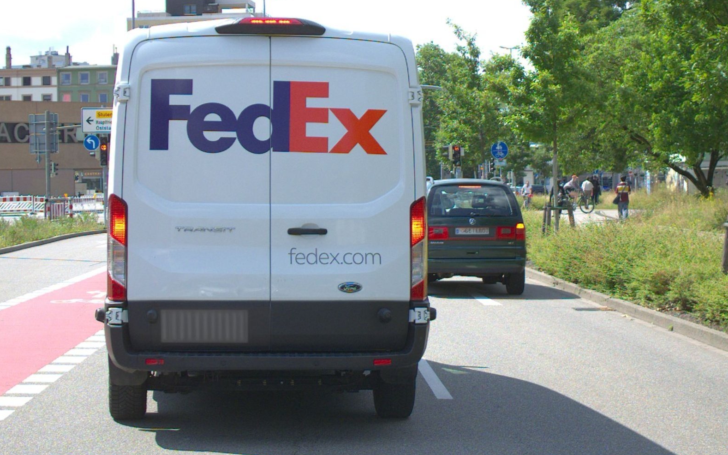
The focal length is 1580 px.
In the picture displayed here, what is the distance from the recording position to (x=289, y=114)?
9245 millimetres

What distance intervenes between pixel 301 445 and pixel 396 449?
64cm

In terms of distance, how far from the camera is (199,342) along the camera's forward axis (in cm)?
918

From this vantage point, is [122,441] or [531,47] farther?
[531,47]

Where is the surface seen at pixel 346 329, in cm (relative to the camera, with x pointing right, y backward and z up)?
(-10, -918, -59)

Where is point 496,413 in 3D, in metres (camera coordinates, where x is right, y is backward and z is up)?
(0.92, -11.03, -1.28)

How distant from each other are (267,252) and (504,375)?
4470 millimetres

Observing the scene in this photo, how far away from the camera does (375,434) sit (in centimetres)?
1001

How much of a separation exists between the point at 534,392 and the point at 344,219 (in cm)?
347

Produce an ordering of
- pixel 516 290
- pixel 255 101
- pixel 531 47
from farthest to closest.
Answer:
pixel 531 47, pixel 516 290, pixel 255 101

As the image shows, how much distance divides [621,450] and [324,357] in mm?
1868

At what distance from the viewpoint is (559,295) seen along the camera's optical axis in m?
23.3

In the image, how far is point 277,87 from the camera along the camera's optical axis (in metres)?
9.26

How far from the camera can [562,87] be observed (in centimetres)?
3038

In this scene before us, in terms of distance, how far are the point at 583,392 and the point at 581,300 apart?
1027cm

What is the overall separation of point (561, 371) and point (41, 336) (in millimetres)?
5823

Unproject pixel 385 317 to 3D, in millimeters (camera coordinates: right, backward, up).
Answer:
(126, -9253, -520)

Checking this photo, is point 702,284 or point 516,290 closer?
point 702,284

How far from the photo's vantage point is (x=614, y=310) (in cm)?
2054

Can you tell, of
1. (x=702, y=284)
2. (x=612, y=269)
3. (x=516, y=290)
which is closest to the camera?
(x=702, y=284)

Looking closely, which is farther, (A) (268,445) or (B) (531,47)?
(B) (531,47)

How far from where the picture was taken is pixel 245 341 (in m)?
9.21

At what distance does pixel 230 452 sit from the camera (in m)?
9.16
